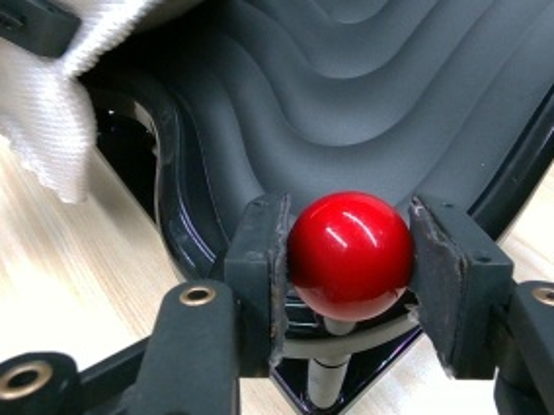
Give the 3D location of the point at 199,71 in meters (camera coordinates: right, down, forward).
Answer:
(-0.035, -0.064, 0.201)

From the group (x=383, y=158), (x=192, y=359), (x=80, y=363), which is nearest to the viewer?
(x=192, y=359)

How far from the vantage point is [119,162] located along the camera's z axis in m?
0.32

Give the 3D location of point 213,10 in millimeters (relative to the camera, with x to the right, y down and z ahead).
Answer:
(-31, -96, 209)

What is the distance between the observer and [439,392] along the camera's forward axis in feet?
0.70

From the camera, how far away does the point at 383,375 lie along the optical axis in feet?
0.71

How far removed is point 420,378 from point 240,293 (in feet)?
0.61

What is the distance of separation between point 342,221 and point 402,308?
4.0cm

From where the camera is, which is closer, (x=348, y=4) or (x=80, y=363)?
(x=348, y=4)

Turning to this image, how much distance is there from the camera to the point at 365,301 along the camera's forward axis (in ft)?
0.27

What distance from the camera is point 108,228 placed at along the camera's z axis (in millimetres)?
285

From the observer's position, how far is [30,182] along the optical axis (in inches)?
12.32

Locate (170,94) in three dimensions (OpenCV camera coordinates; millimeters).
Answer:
(-46, -49, 188)

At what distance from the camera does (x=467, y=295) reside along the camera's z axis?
0.07 meters

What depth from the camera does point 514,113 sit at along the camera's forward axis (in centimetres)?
13.3

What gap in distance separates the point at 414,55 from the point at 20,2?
15.7 cm

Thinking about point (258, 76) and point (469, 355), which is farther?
point (258, 76)

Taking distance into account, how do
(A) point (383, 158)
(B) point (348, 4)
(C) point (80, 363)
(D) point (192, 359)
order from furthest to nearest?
(C) point (80, 363) > (B) point (348, 4) > (A) point (383, 158) > (D) point (192, 359)

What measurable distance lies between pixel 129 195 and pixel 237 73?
146 mm

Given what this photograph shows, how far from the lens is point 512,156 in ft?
0.42

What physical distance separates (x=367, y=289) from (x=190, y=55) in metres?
0.16

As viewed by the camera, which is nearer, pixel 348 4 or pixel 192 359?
pixel 192 359

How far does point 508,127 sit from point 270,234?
0.333ft
